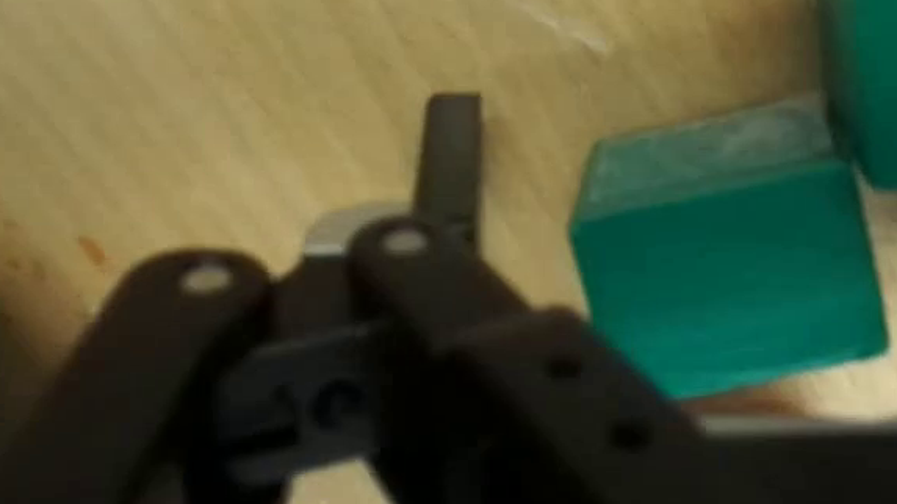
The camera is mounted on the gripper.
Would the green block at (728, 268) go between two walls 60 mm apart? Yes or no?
Yes.
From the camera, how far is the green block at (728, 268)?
0.129 m.
